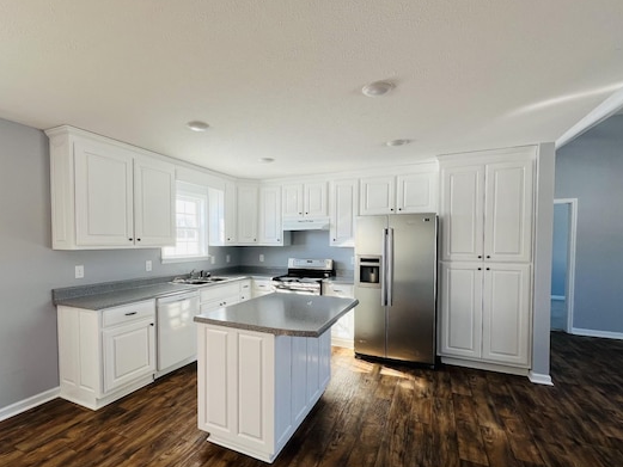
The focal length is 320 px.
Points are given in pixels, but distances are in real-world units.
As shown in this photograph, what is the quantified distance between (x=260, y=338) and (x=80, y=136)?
92.6 inches

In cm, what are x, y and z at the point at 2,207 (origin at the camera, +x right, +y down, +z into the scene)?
(-245, -21, 235)

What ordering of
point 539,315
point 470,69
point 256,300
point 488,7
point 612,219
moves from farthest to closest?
point 612,219
point 539,315
point 256,300
point 470,69
point 488,7

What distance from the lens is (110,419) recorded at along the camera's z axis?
91.9 inches

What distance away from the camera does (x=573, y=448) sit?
2260 mm

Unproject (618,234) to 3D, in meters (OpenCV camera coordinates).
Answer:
(4.26, 0.04, 4.86)

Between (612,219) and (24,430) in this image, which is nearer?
(24,430)

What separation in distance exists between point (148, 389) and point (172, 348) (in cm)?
45

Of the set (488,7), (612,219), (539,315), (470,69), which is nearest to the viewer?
(488,7)

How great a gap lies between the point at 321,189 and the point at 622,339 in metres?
4.71

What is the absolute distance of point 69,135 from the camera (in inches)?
102

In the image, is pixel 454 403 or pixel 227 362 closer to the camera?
pixel 227 362

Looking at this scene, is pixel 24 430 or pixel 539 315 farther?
pixel 539 315

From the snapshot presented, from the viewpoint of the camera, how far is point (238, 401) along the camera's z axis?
203cm

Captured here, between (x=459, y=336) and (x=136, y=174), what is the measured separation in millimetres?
3881

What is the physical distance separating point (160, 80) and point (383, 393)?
308cm

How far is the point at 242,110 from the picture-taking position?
7.76 feet

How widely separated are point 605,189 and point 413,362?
12.6 ft

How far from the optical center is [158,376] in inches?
121

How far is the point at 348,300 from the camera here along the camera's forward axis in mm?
2649

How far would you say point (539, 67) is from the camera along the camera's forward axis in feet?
6.30

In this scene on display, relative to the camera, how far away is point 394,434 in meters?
2.34

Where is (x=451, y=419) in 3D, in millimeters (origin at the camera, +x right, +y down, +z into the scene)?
(1097, 1489, 2559)
